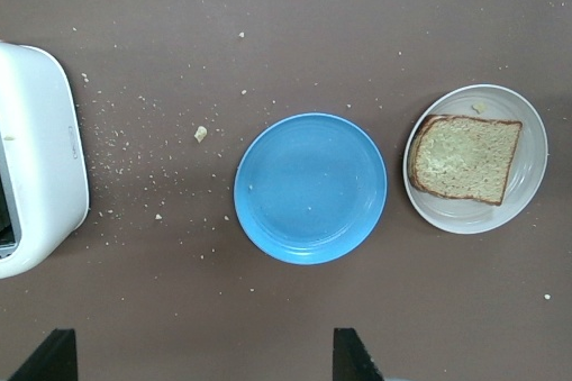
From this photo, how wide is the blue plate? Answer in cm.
19.7

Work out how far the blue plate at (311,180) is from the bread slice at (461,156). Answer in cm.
19.7

